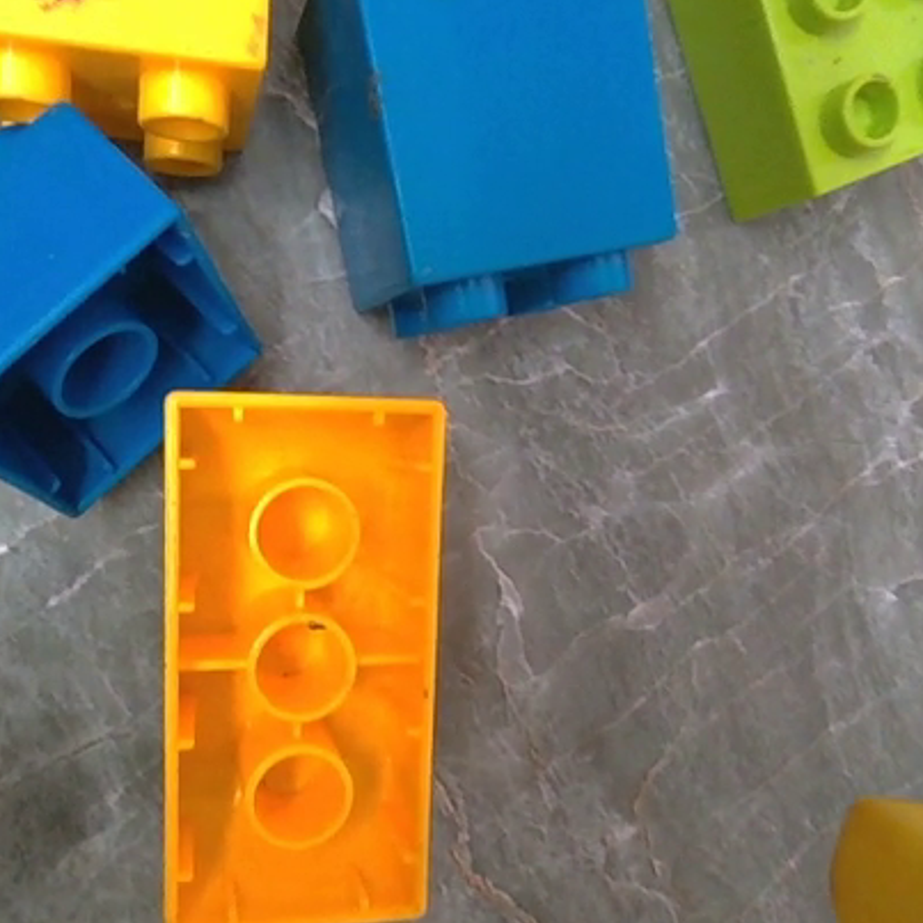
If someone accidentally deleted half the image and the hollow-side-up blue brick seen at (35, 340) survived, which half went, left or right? right
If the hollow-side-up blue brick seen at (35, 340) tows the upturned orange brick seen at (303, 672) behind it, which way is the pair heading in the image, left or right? left
